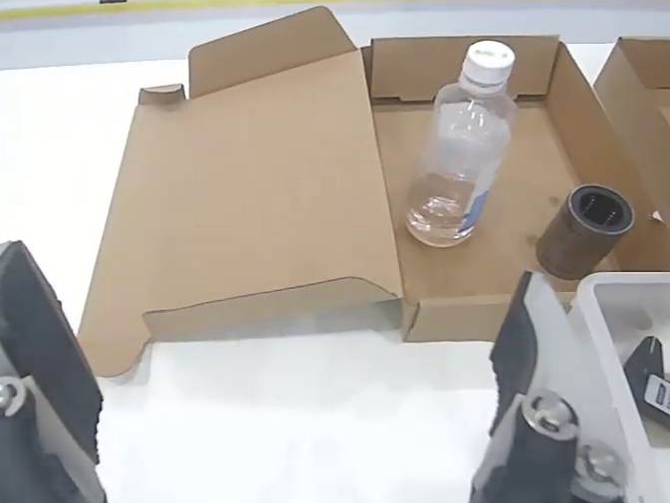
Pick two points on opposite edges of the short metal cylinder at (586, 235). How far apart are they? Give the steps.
Physical span ≈ 5.1 cm
Opposite edges: (558, 210), (607, 254)
Apparent span = sqrt((607 - 558)^2 + (254 - 210)^2) = 66 px
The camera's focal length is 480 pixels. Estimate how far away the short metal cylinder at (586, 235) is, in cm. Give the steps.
Depth = focal length * physical span / apparent span = 480 * 5.1 / 66 = 37.1 cm
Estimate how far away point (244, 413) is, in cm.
36.4
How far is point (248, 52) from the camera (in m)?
0.525
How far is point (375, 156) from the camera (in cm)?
42.0
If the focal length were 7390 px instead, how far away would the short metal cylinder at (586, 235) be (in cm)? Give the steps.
Depth = focal length * physical span / apparent span = 7390 * 5.1 / 66 = 571.0 cm
